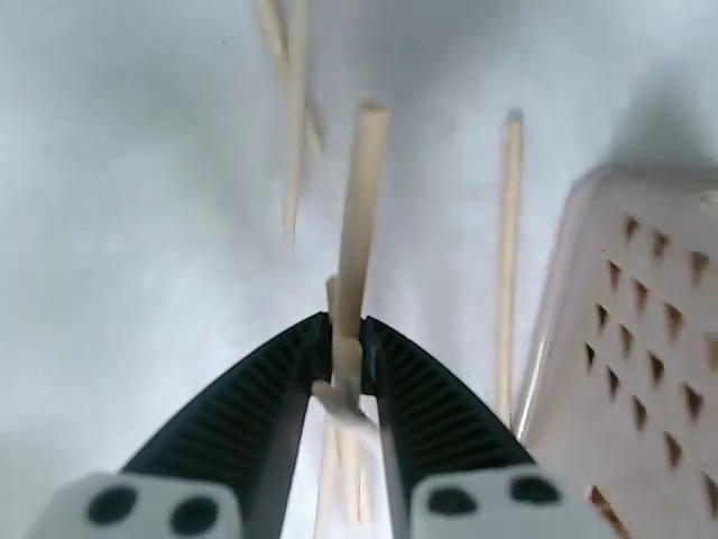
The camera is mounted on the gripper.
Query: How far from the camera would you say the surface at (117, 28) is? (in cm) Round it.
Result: About 16 cm.
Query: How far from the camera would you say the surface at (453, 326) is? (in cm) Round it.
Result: About 21 cm.
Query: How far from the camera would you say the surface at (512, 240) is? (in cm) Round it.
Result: About 20 cm.
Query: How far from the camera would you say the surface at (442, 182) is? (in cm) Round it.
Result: About 19 cm.
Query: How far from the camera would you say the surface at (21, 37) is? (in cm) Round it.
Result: About 16 cm.
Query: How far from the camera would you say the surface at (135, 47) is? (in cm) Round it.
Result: About 17 cm.
